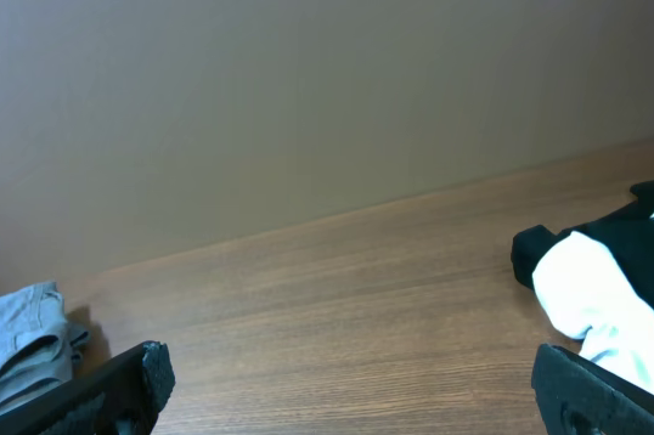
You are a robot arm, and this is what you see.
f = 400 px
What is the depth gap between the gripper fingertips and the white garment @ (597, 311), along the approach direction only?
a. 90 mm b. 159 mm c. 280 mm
b

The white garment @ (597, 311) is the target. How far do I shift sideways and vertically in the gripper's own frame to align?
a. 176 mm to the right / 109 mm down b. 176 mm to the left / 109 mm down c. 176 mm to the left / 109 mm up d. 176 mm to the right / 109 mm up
a

